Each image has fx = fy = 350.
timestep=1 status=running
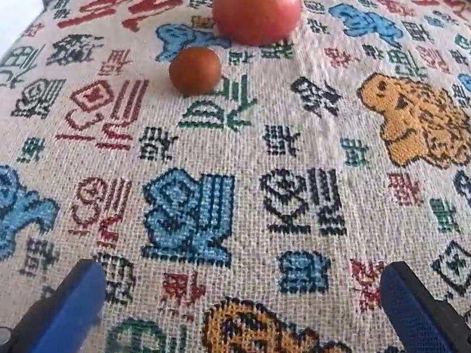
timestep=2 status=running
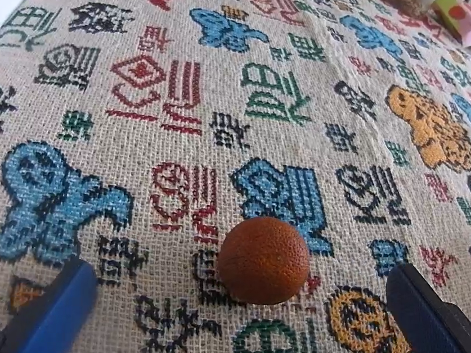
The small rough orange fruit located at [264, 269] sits 0.109 meters from the camera.
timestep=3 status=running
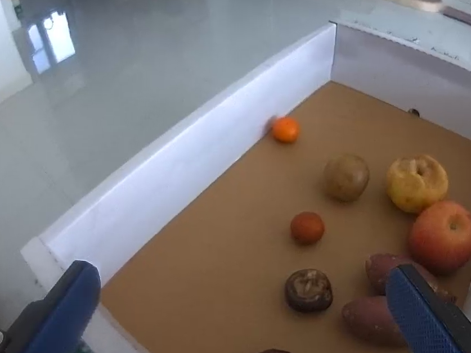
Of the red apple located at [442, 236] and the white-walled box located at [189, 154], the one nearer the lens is the red apple.
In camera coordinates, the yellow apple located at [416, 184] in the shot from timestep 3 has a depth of 0.308 meters.
